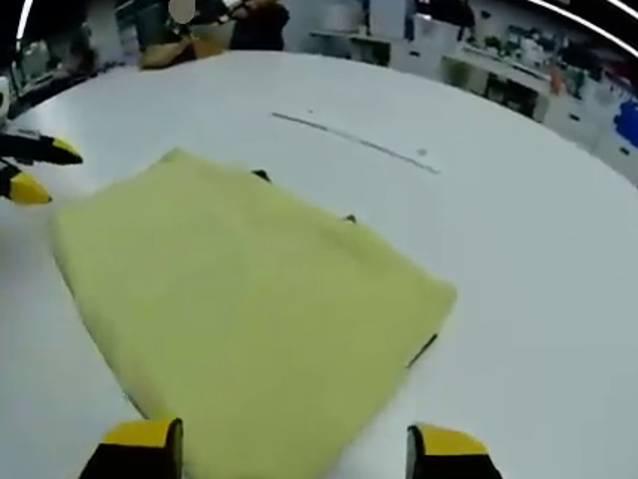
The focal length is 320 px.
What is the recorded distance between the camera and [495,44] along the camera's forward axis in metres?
3.775

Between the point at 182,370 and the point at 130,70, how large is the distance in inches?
62.32

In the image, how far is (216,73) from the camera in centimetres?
80.4

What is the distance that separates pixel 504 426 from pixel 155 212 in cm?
33.6

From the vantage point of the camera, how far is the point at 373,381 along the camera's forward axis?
162mm

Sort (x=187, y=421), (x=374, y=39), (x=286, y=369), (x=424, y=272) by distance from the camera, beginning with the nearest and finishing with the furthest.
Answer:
(x=187, y=421) < (x=286, y=369) < (x=424, y=272) < (x=374, y=39)

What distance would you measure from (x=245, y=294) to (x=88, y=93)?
1262 mm

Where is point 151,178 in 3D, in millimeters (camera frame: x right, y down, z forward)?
(-194, -77, 331)

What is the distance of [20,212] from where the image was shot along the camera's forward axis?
30.1 cm

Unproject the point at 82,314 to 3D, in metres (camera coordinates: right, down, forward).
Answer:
(-0.182, 0.053, 0.190)

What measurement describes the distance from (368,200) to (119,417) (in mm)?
278

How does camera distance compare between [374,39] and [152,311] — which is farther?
[374,39]

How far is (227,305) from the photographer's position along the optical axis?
0.201 metres

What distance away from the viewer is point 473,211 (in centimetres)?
31.2

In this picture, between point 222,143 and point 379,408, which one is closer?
point 379,408

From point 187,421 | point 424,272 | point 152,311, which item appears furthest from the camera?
point 424,272

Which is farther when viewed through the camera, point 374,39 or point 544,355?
point 374,39

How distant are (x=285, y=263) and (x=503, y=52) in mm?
5583

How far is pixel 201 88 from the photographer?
2.195 ft

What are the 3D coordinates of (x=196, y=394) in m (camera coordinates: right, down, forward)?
(-0.068, 0.086, 0.152)

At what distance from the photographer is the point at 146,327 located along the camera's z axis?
7.31 inches

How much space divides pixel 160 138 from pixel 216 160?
155 mm

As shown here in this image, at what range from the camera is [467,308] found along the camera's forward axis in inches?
8.47
